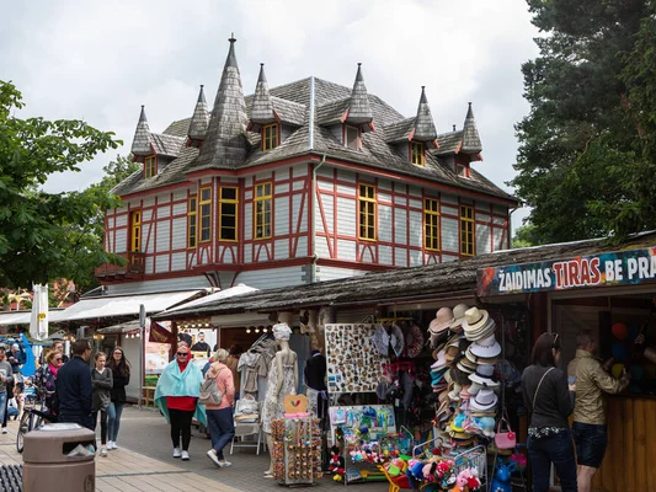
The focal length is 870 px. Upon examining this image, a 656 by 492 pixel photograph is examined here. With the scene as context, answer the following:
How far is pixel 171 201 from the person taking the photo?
3273cm

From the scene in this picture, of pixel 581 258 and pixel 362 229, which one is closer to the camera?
pixel 581 258

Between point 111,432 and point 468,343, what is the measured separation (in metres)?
7.01

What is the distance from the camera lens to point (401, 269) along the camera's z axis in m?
15.4

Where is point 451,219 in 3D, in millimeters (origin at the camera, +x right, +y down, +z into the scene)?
(4629, -995, 32794)

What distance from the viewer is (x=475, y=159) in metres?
34.6

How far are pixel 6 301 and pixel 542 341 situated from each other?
6669 millimetres

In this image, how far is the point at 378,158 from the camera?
99.9 feet

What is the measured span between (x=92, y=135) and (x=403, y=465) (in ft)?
18.1

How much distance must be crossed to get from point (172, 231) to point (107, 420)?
1852 cm

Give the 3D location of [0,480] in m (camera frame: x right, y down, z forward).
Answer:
(-3.19, 2.28, 8.45)

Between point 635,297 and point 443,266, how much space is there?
12.0ft

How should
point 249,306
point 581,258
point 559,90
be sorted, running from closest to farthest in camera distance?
point 581,258 < point 249,306 < point 559,90

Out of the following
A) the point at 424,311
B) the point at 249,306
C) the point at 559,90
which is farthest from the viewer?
the point at 559,90

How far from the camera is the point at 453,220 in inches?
1296

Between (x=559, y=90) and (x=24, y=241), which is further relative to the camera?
(x=559, y=90)

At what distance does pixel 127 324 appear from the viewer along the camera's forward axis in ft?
95.6

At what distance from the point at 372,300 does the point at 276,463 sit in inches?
96.9

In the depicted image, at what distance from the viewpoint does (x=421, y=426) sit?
11.9 metres

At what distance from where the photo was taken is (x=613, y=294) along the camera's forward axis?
9.40 m

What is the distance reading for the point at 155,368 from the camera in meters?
28.3

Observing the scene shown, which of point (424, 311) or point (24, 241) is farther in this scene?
point (424, 311)

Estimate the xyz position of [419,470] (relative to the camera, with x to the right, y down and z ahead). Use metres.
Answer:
(1.01, 2.50, 9.70)
